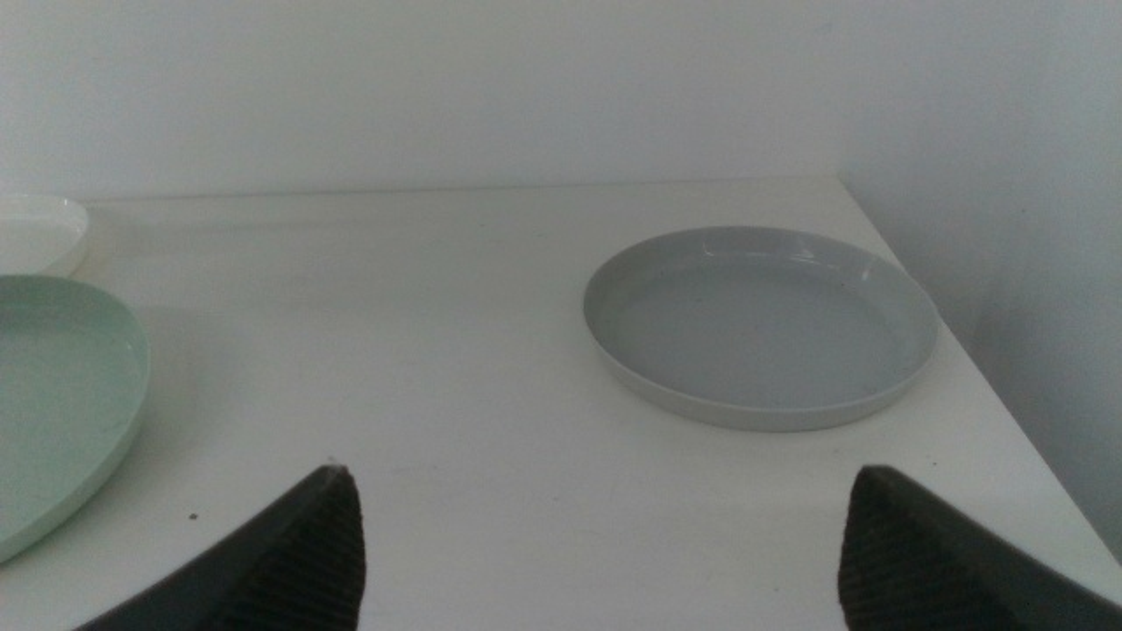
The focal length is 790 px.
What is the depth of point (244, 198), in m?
0.607
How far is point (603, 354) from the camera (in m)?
0.394
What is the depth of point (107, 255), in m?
0.532
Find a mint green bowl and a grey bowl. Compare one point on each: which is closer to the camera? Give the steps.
Mint green bowl: pixel (53, 412), depth: about 38.8 cm
Grey bowl: pixel (758, 325), depth: about 44.0 cm
Comparison: 38.8 < 44.0
Closer to the camera: mint green bowl
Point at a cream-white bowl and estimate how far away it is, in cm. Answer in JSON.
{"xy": [35, 230], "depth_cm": 55.5}
